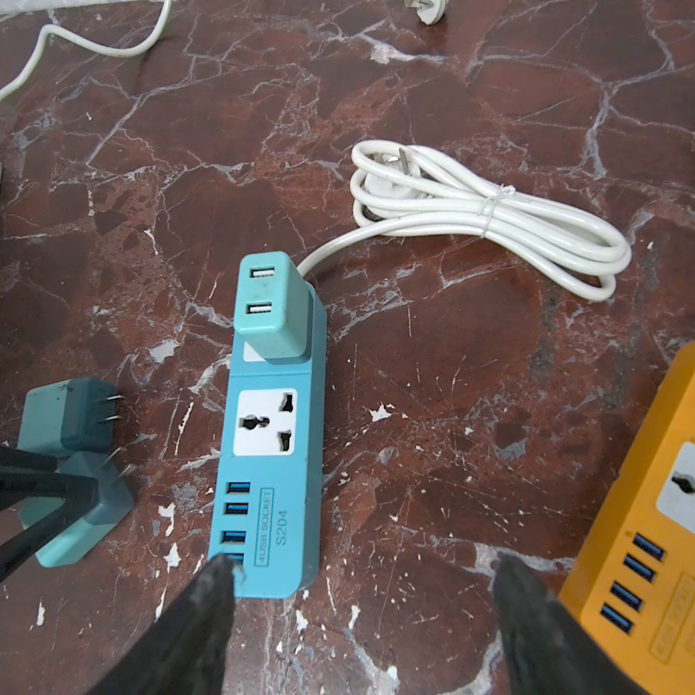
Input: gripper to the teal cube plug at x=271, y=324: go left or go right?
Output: Left, no doubt.
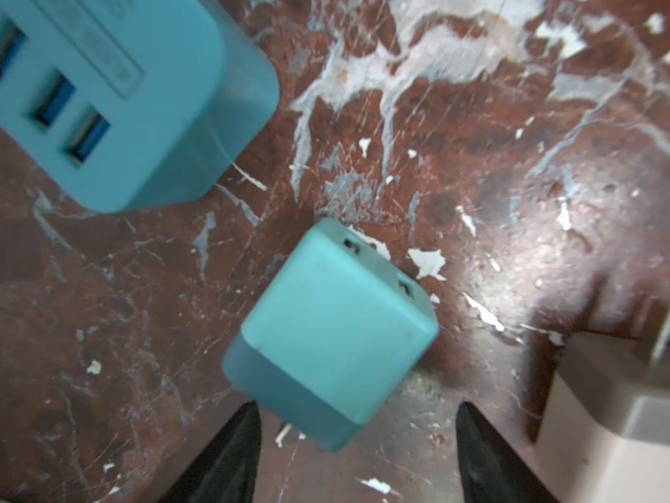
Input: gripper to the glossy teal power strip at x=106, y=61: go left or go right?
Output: Left, no doubt.
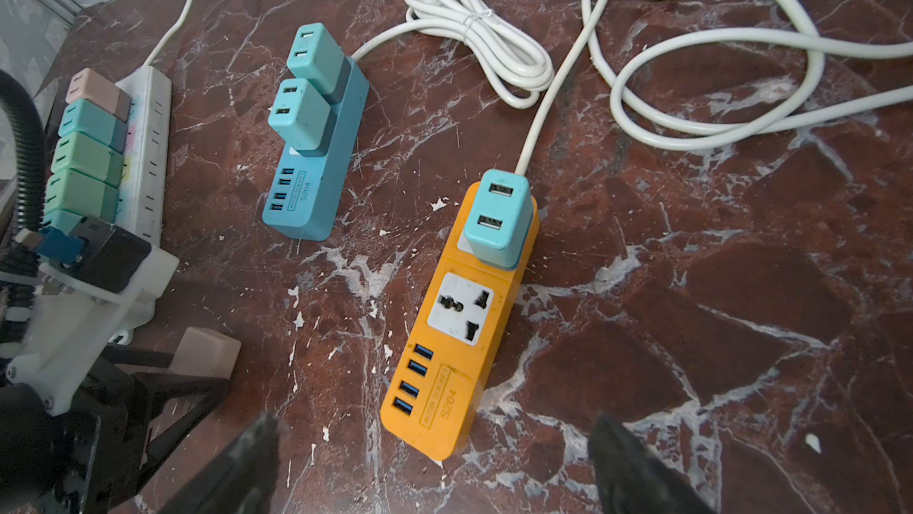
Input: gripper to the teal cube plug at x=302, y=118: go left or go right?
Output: Left, no doubt.
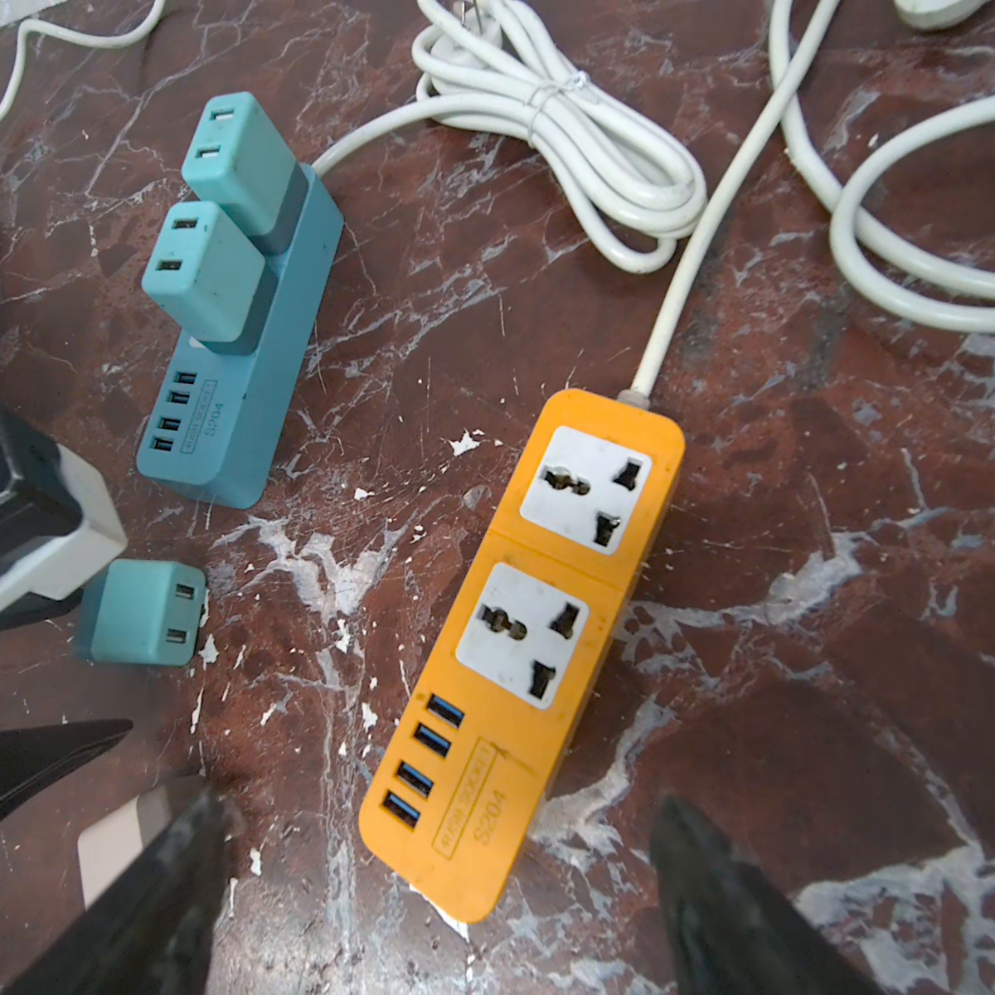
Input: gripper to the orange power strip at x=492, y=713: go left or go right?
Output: Right, no doubt.
